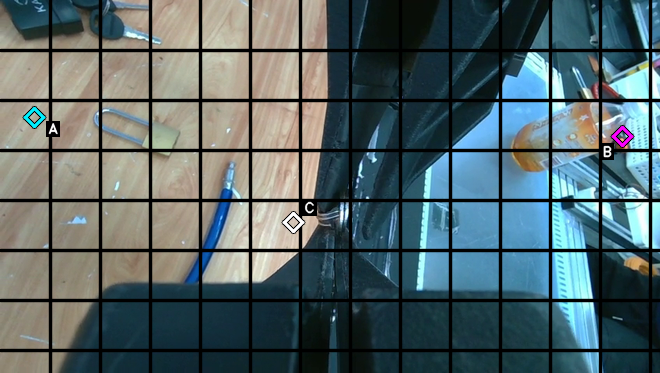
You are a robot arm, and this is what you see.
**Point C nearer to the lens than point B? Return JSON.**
{"result": true}

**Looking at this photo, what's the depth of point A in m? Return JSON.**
{"result_m": 0.291}

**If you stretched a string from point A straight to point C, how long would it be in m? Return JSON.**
{"result_m": 0.256}

